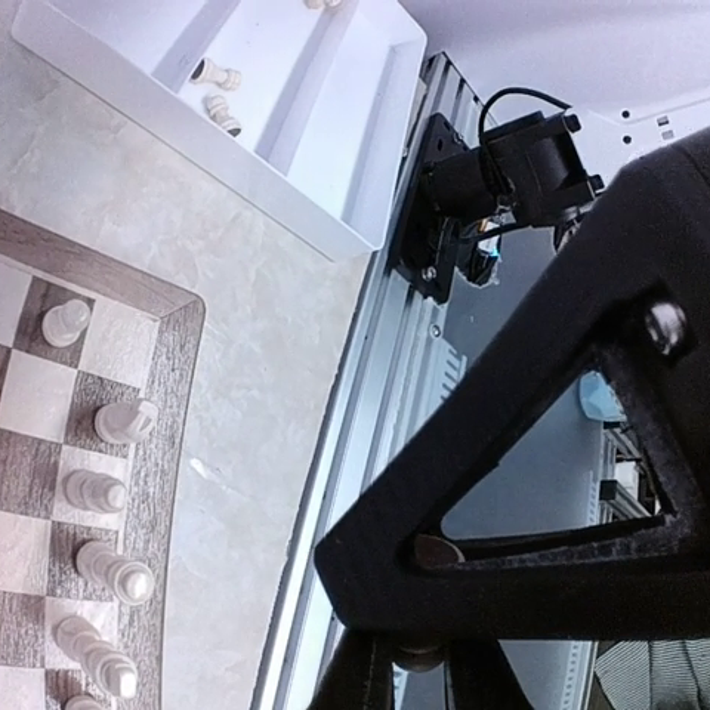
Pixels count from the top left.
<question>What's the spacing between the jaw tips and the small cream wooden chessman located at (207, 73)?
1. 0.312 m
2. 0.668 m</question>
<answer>1. 0.312 m</answer>
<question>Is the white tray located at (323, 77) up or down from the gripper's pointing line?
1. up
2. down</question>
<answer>1. up</answer>
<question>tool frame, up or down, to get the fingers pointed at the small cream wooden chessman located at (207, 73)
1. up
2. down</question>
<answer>1. up</answer>
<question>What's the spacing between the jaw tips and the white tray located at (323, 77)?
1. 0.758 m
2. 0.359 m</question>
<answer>2. 0.359 m</answer>
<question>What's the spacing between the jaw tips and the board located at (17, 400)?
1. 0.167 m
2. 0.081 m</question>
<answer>1. 0.167 m</answer>
